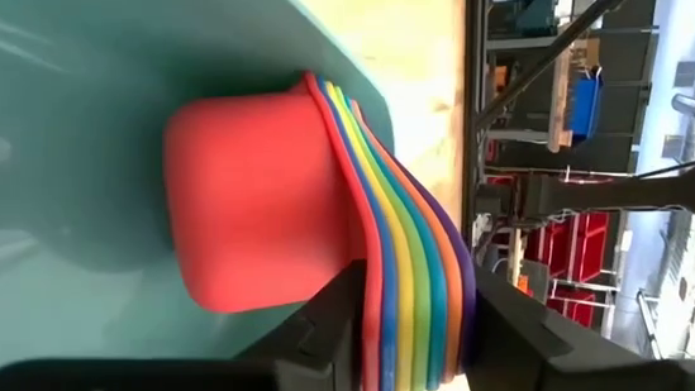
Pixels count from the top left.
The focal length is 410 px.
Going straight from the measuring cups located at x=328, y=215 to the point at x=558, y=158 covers 386.9 centimeters.
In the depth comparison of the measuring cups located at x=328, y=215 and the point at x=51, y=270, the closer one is the measuring cups located at x=328, y=215.
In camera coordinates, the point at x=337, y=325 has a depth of 6.8 centimeters.
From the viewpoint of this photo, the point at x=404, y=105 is 42.1 centimeters away.
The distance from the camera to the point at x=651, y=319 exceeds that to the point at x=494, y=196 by 296.2 centimeters.
